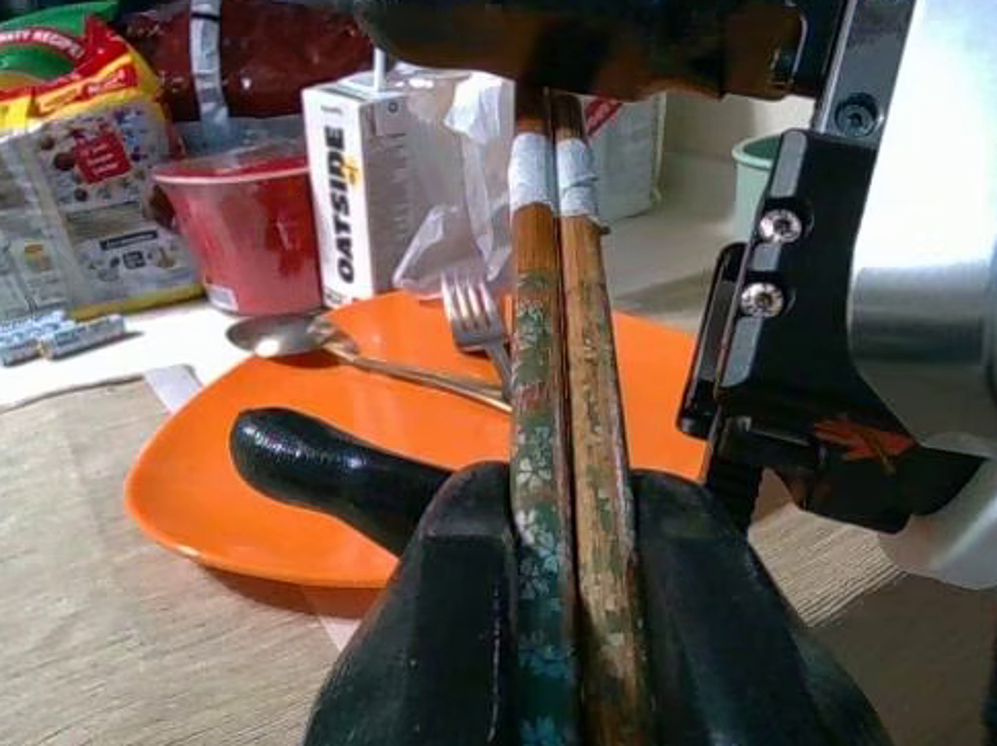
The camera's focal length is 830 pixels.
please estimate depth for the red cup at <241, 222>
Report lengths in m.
0.459 meters.
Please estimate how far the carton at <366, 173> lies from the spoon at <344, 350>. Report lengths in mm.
93 millimeters.
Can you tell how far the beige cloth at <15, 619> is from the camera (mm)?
260 millimeters.
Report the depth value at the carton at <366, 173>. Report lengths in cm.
41.7 centimeters.
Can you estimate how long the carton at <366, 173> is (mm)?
110 millimeters.
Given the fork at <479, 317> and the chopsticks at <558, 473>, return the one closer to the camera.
The chopsticks.
